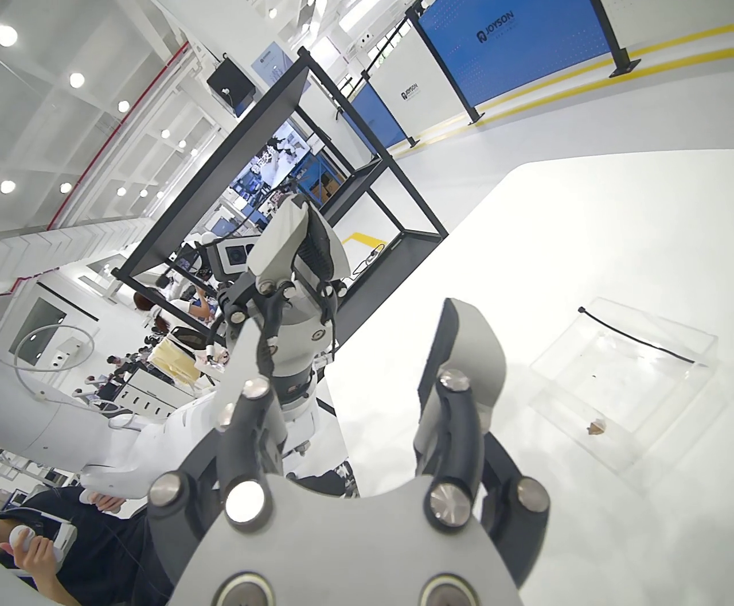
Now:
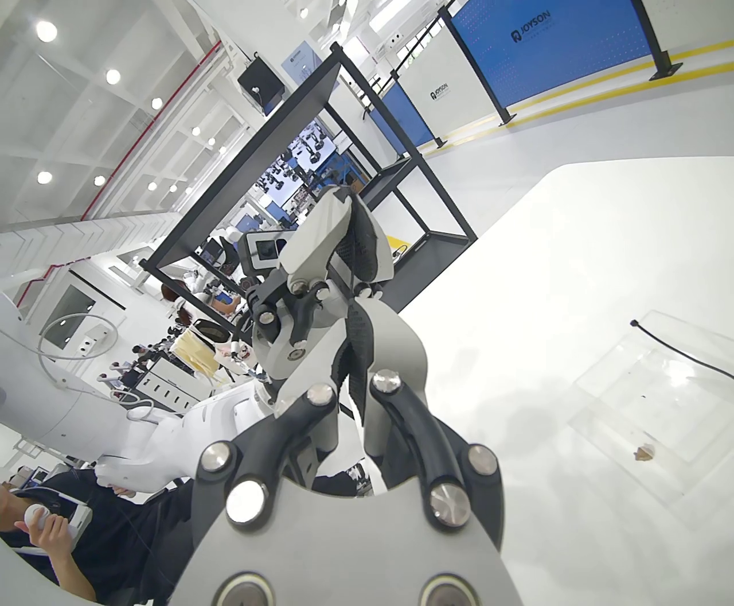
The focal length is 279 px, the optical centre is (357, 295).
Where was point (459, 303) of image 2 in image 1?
[431, 299]
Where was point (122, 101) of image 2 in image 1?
[87, 105]
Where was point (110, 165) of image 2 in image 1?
[76, 171]
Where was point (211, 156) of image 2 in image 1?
[183, 159]
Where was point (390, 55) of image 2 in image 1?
[361, 55]
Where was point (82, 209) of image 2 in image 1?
[49, 217]
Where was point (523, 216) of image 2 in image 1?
[488, 213]
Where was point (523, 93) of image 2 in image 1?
[490, 92]
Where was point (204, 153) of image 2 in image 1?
[175, 156]
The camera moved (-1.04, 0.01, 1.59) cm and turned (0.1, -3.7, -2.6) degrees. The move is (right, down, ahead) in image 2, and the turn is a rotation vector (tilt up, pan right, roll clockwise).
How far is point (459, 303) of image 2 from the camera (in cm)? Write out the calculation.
Same point in image 1: (431, 299)
Lens distortion: small
Without the rotation = (431, 299) rotated by (-0.1, 3.7, 2.6) degrees = (450, 303)
Shift in x = 450 - 459 = -9 px, too small to triangulate
Depth by eye ≈ 46.2 cm
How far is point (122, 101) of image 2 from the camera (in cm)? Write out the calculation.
Same point in image 1: (87, 105)
Lens distortion: too large to triangulate
Depth by eye ≈ 285.3 cm
